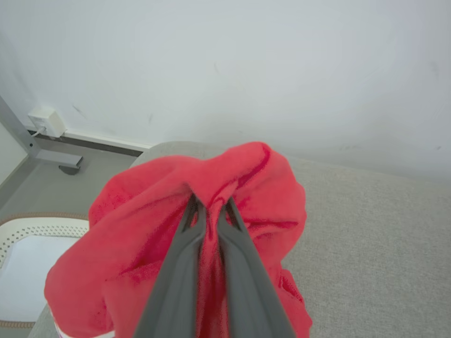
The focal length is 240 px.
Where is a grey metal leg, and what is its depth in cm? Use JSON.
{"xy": [68, 161], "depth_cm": 74.6}
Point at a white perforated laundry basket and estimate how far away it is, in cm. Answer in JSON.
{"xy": [52, 224], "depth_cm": 55.0}
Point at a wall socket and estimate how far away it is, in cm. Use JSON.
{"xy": [43, 116], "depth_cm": 75.5}
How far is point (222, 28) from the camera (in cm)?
45.4
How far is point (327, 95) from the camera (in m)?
0.499
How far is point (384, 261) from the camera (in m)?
0.240
